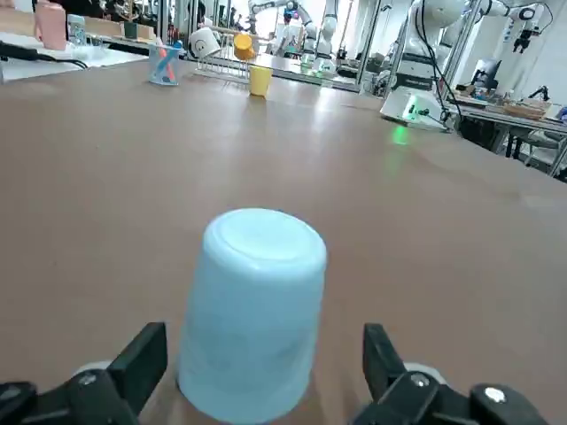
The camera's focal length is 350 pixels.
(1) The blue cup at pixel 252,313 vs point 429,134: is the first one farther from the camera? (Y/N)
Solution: N.
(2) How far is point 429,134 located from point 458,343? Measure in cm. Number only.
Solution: 93.3
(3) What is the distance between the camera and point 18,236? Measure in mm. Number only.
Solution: 250
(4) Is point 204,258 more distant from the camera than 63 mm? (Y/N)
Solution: Y.
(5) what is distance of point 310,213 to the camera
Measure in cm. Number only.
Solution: 37.8
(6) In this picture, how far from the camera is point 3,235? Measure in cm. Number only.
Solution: 24.9
